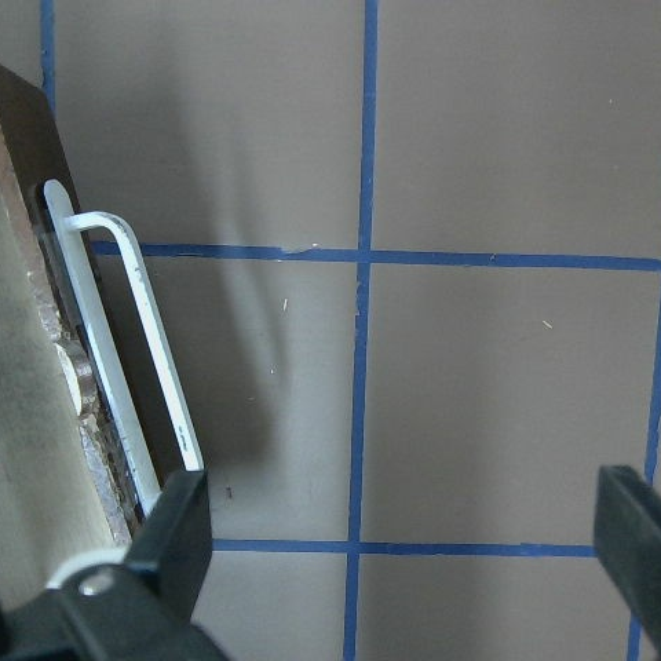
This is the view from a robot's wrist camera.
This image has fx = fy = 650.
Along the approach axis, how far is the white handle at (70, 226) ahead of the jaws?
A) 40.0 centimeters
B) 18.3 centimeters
B)
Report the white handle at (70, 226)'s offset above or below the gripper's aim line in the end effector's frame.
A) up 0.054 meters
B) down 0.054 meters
A)
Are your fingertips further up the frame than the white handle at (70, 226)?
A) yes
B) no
B)
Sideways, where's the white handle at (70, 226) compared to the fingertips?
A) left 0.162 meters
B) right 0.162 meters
A)
